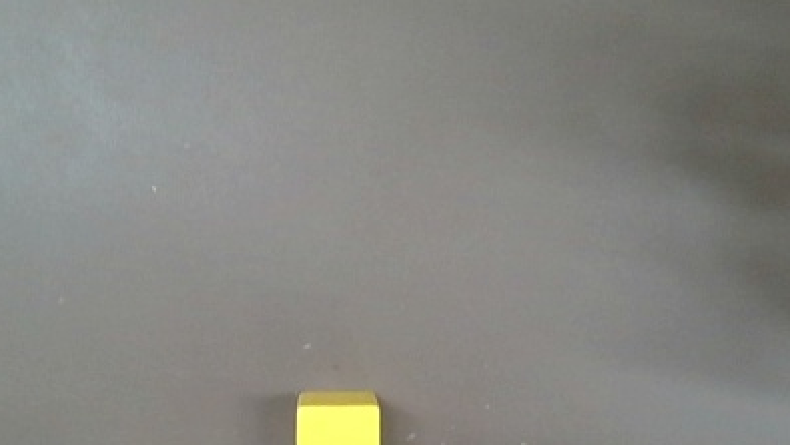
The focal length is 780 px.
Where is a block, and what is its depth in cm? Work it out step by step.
Pixel: (339, 421)
Edges: (297, 438), (379, 438)
Apparent size = 379 − 297 = 82 px
Physical size ≈ 4.9 cm
Depth = focal length × physical size / apparent size = 780 × 4.9 / 82 = 46.6 cm
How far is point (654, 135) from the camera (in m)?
0.486
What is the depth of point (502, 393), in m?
0.504
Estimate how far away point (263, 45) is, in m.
0.487
